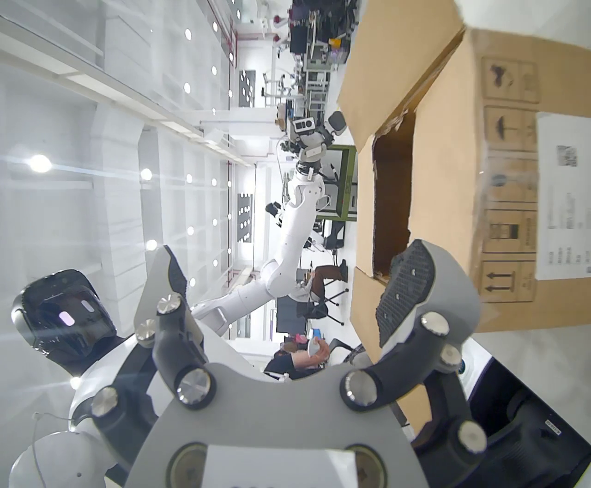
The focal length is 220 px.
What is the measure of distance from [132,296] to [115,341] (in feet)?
16.14

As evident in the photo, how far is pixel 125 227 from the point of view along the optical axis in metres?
4.19

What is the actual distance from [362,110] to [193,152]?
6.20 meters

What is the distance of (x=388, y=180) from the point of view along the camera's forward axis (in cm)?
43.5

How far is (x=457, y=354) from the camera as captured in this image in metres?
0.07

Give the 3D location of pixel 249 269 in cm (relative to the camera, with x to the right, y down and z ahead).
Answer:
(-127.0, 105.8, 700.3)

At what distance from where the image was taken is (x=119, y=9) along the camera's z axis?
3.18 metres

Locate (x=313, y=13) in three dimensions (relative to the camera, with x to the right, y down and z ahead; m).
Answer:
(0.447, -3.943, 3.640)

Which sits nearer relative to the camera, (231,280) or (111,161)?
(111,161)

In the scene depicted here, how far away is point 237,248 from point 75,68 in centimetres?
525.7

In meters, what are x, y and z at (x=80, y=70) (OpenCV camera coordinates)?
(-2.991, -2.368, 2.849)

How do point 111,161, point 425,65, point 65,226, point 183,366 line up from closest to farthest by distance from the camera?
1. point 183,366
2. point 425,65
3. point 65,226
4. point 111,161

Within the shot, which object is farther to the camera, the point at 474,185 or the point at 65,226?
the point at 65,226

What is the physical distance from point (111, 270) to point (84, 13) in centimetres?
410.8

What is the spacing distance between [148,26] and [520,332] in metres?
6.05

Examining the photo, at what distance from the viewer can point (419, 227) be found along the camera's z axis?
247mm

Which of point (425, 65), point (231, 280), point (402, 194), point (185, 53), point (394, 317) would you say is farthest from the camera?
point (231, 280)

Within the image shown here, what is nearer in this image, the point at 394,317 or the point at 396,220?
the point at 394,317

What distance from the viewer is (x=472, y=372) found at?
1.990 ft

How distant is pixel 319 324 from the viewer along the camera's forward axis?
4402 millimetres

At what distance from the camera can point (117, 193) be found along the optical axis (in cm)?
396.0

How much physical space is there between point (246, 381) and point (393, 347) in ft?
0.15

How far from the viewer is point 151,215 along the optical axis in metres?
4.75
